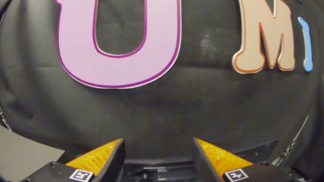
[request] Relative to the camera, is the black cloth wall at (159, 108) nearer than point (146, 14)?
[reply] no
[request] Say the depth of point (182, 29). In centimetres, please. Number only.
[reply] 22.7
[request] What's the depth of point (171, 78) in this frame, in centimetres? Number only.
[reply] 26.6
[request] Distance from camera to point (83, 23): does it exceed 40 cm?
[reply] no
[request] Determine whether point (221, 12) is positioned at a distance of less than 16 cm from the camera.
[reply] no
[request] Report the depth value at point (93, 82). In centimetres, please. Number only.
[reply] 25.8
